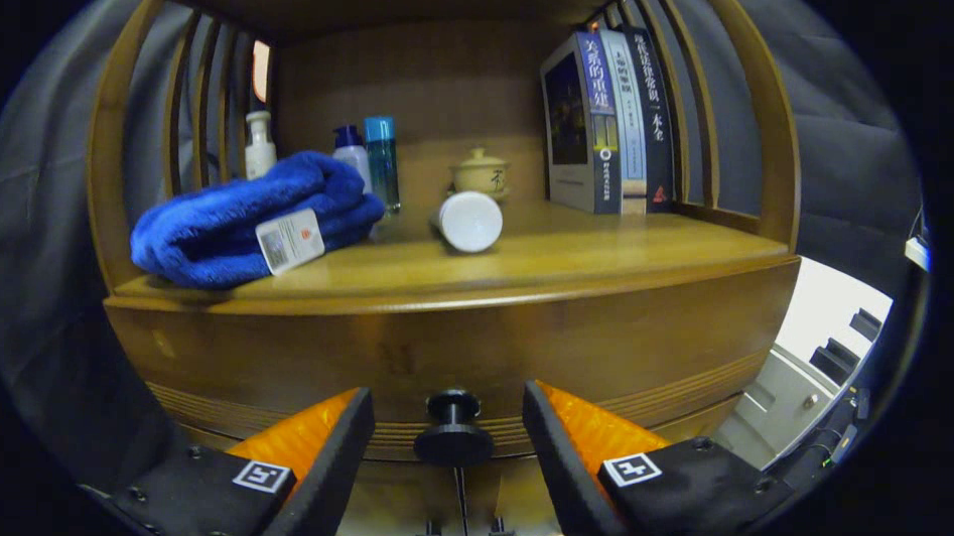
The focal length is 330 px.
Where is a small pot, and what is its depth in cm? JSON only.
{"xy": [482, 172], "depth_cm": 40.0}
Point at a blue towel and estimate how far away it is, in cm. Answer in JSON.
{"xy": [194, 246], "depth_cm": 14.3}
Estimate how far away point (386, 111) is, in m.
0.463
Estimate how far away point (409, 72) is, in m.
0.441
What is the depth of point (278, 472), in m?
0.062
